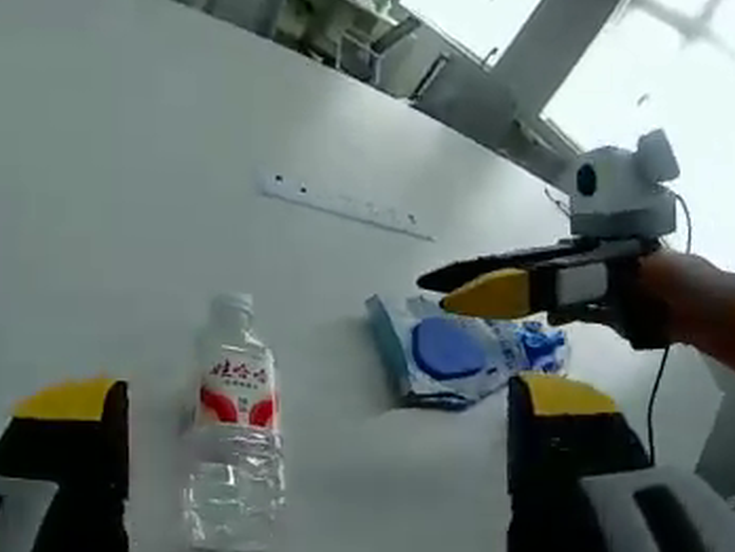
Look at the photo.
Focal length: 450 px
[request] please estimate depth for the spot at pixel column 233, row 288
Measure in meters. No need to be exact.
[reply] 0.36 meters
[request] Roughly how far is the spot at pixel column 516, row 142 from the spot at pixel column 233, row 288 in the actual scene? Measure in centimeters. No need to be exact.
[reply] 236 centimeters
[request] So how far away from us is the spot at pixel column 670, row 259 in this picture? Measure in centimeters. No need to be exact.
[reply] 25 centimeters
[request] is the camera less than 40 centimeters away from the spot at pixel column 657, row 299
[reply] yes
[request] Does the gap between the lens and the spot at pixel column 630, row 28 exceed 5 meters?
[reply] no
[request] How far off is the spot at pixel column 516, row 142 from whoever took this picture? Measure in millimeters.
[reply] 2379 millimeters
